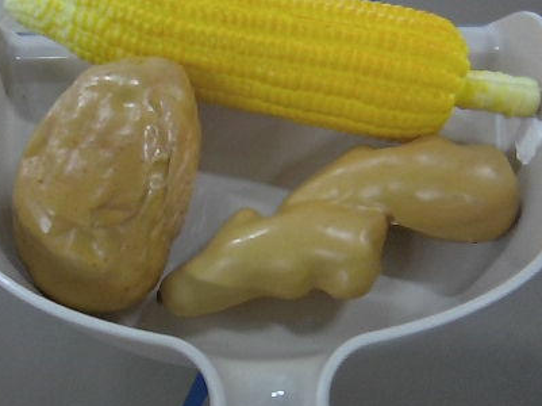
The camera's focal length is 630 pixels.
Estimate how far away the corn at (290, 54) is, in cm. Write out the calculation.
Physical span ≈ 18.1 cm
Endpoints: (5, 2), (538, 99)
Span in the image = √((538 − 5)² + (99 − 2)²) = 542 px
Distance from the camera = focal length × physical span / span in the image = 630 × 18.1 / 542 = 21.0 cm
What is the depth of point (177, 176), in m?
0.19
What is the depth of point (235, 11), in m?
0.20
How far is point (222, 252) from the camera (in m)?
0.19
